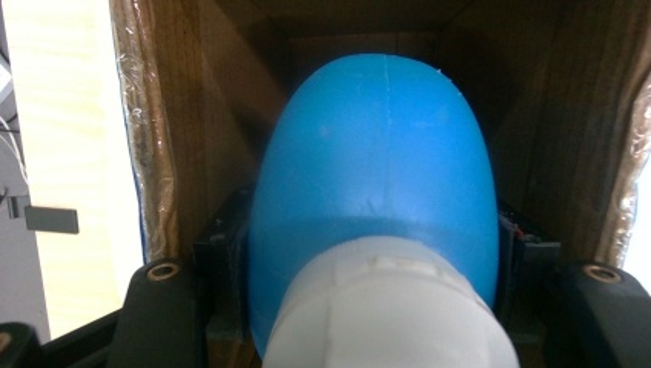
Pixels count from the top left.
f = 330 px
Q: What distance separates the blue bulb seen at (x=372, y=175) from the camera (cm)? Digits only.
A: 7
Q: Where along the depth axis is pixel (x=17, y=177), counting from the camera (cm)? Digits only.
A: 28
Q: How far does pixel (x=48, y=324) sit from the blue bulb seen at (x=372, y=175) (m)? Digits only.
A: 0.38
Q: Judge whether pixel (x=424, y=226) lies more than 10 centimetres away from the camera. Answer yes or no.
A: No.
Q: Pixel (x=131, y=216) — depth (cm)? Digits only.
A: 26
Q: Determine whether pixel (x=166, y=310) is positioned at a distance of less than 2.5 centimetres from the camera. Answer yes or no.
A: No.
